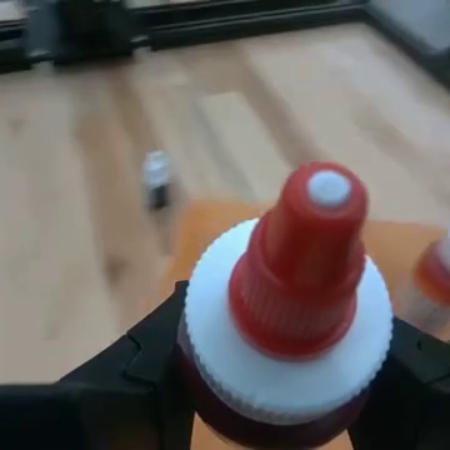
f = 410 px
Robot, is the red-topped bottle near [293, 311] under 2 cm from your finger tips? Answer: nope
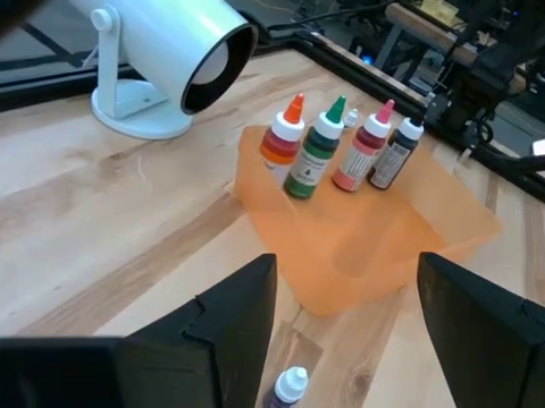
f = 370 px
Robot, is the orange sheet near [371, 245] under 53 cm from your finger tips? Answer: yep
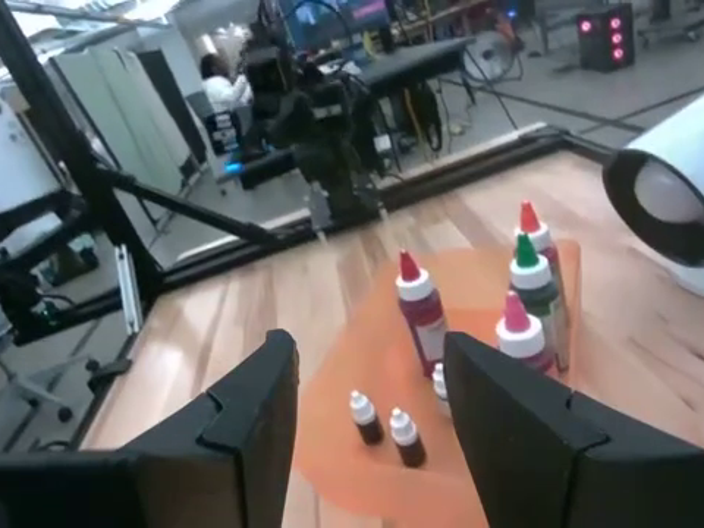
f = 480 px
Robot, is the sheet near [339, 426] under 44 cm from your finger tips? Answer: yep
